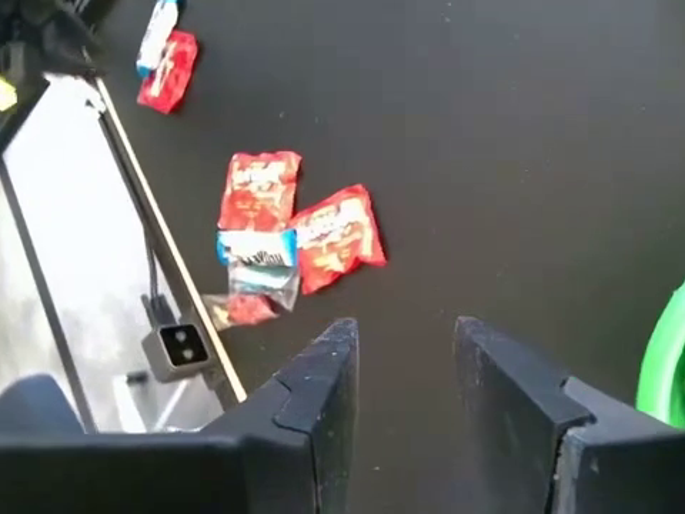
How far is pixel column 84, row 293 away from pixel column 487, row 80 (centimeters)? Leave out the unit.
50.2
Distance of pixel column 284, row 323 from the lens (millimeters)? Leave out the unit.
411
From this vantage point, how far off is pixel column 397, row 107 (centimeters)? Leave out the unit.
36.7
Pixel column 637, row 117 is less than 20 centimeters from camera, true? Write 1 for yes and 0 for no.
0
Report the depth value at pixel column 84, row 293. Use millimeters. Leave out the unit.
564
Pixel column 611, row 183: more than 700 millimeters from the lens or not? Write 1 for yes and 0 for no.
0
